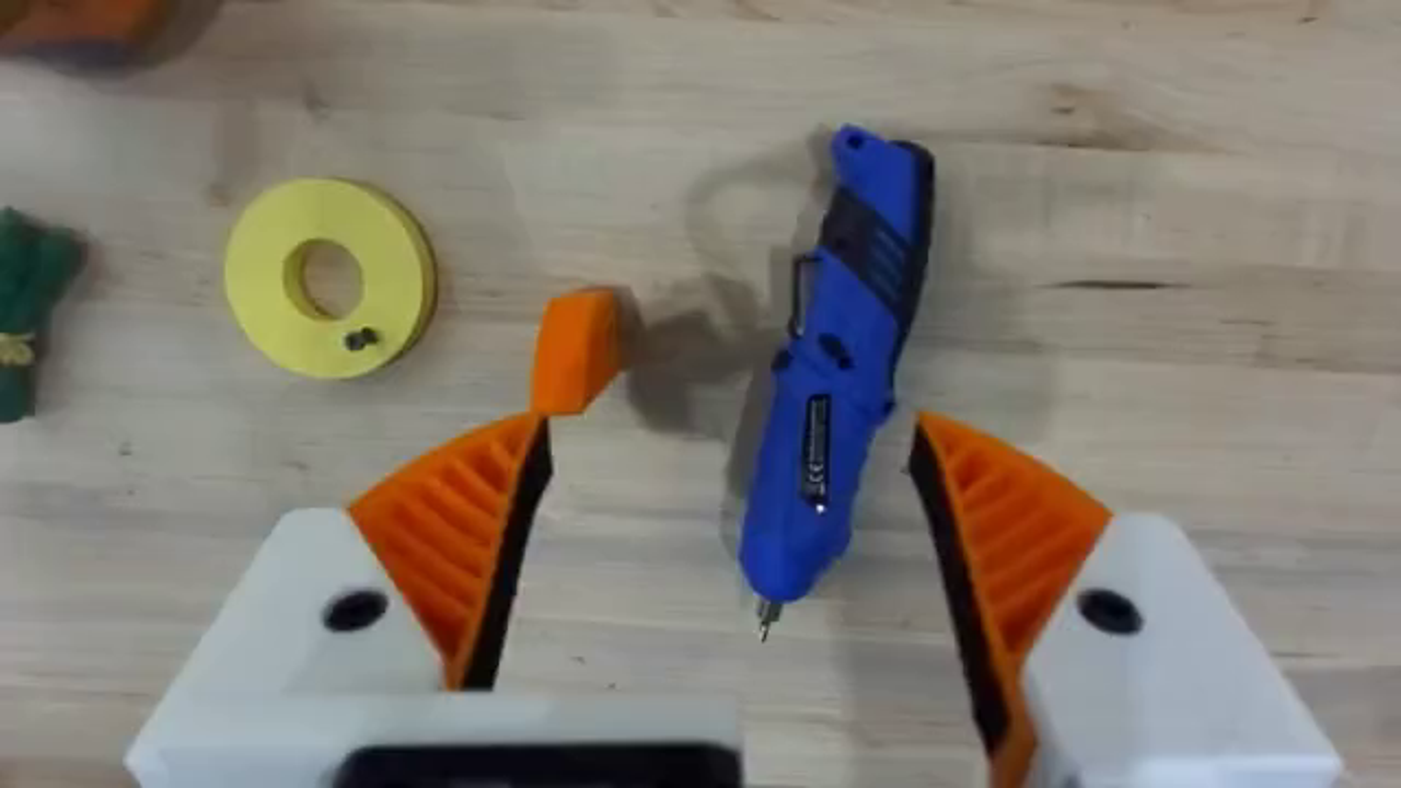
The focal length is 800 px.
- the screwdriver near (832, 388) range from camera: 33.2 cm
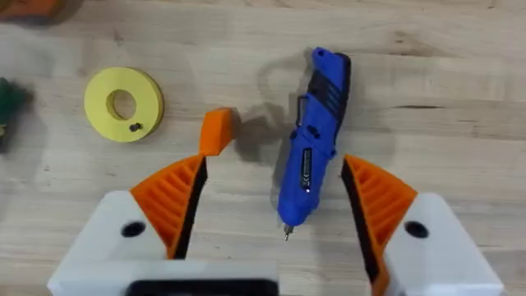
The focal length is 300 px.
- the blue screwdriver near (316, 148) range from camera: 33.2 cm
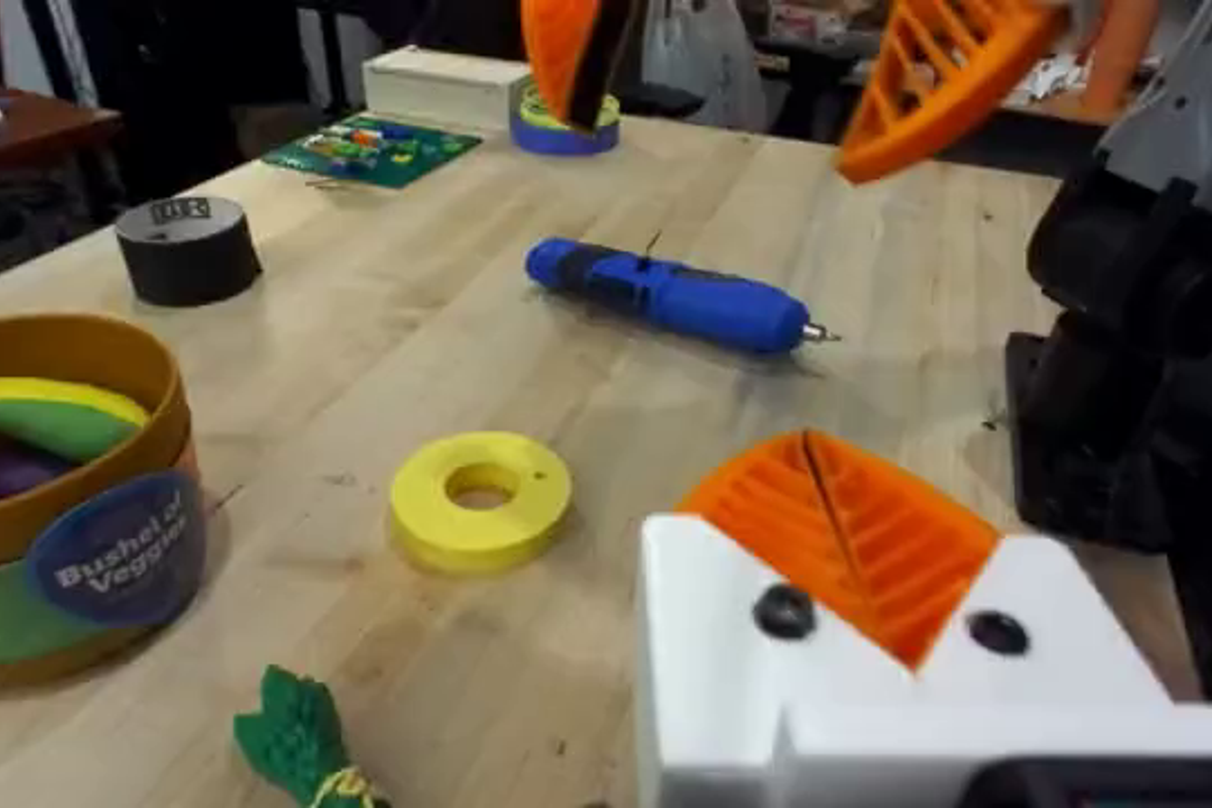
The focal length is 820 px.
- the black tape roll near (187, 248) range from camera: 55.2 cm
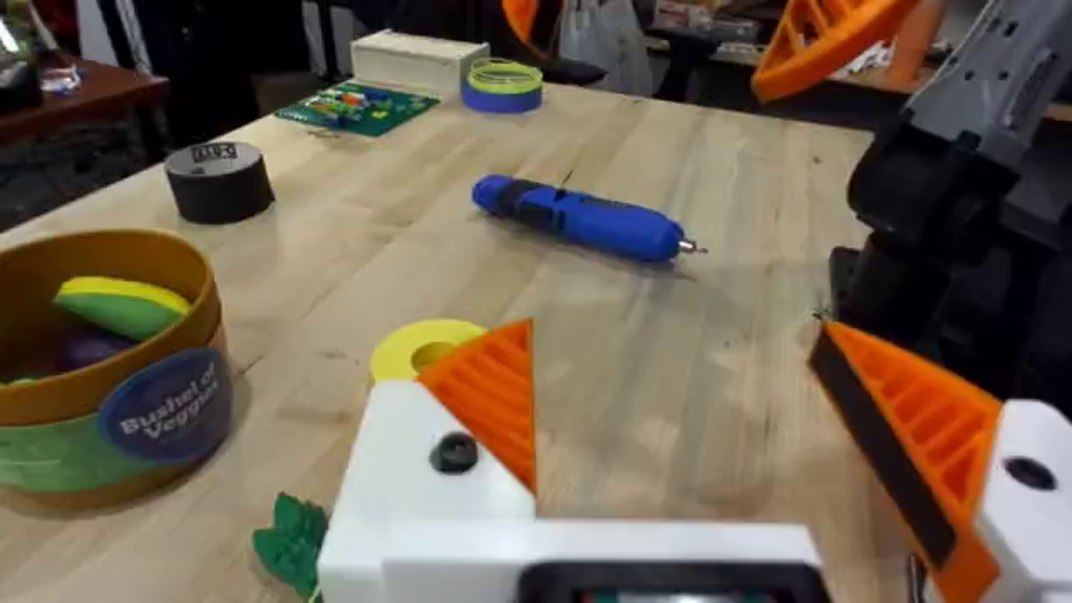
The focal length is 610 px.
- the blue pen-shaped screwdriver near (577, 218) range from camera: 54.3 cm
